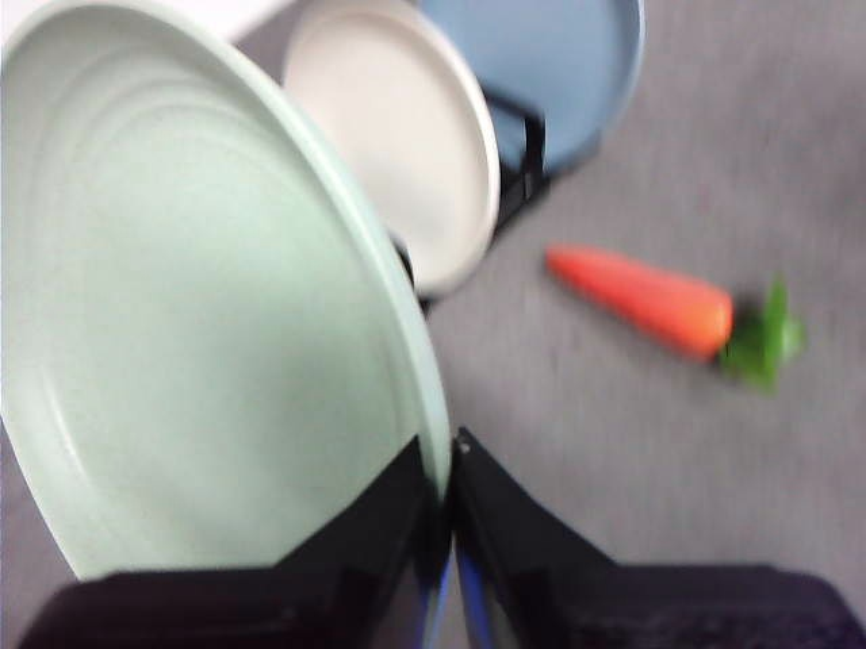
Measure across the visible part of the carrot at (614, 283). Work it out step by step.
True size ~ 14.3 cm
Edges: (547, 254), (731, 333)
Apparent size = sqrt((731 - 547)**2 + (333 - 254)**2) = 200 px
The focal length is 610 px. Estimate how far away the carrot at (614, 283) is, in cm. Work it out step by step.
Distance from the camera = focal length * true size / apparent size = 610 * 14.3 / 200 = 43.6 cm
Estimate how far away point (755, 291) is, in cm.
43.6
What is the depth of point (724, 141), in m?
0.505
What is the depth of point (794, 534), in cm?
35.6
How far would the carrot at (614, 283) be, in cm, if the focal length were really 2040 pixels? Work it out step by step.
Distance from the camera = focal length * true size / apparent size = 2040 * 14.3 / 200 = 145.9 cm
